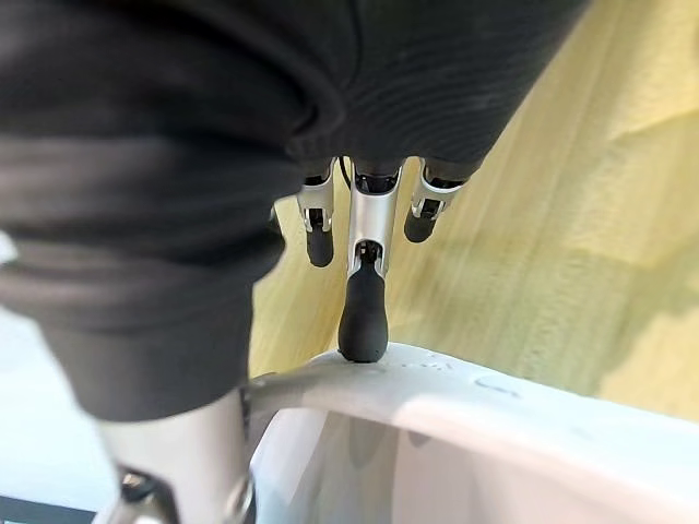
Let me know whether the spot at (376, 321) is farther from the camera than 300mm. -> No.
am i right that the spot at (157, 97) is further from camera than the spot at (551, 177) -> No.
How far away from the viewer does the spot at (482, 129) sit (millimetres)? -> 71
